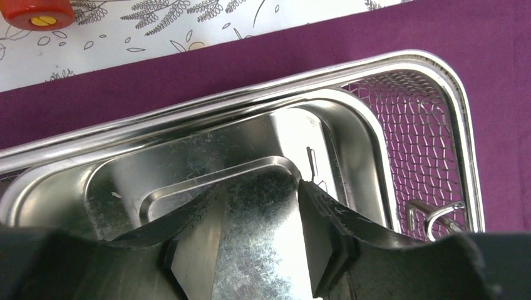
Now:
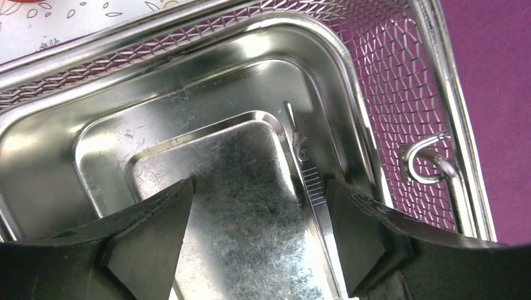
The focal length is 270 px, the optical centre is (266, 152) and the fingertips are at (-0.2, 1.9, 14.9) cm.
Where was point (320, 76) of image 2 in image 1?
[342, 128]
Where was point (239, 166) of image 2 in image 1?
[257, 207]
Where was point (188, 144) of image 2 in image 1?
[206, 184]
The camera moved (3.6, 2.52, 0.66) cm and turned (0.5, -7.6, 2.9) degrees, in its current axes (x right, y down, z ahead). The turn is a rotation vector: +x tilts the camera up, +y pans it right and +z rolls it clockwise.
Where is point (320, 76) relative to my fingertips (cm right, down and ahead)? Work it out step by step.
Match in image 1: (342, 128)
Lens distortion: small
Without the rotation = (342, 128) rotated by (-0.5, 7.6, -2.9) degrees = (381, 124)
Shift in x = 381 - 320 = 61 px
Pixels from centre = 381 - 266 = 115 px
Depth = (focal length · move right - pixels from centre · move ahead) / shift = (270 · 3.6 - 115 · 0.66) / 61 = (972 - 75.9) / 61 = 896.1 / 61 = 14.7 cm
Right of the camera = (x - centre x) · depth / focal length = (320 - 266) · 14.7 / 270 = 2.9 cm
Down from the camera = (y - centre y) · depth / focal length = (76 - 152) · 14.7 / 270 = -4.1 cm
From the fingertips = (right, down, depth) - fingertips = (2.9, -4.1, 14.7) - (-0.2, 1.9, 14.9) = (3.1, -6.0, -0.2) cm
Between the fingers? no
